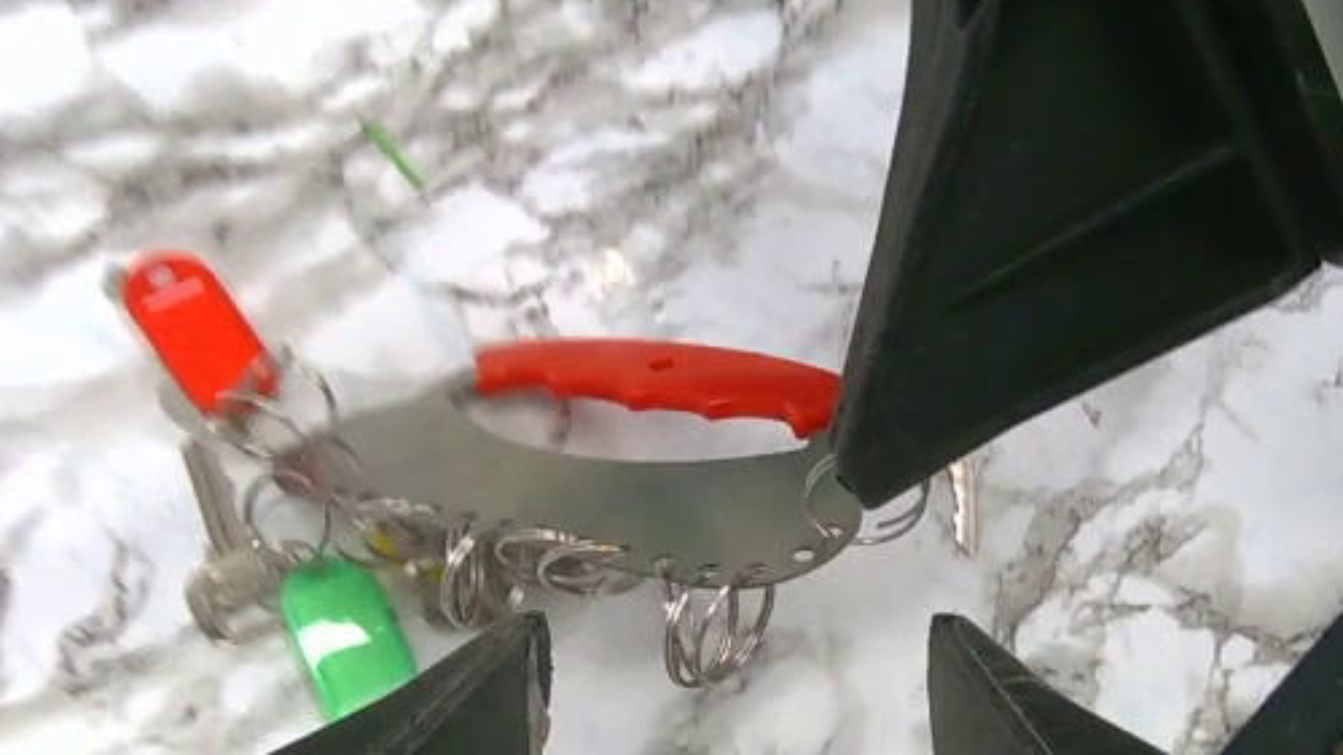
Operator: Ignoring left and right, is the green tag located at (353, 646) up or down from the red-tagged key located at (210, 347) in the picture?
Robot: down
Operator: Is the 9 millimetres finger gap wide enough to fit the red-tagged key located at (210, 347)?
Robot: no
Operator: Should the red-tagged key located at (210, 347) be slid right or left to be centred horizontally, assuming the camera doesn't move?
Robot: right
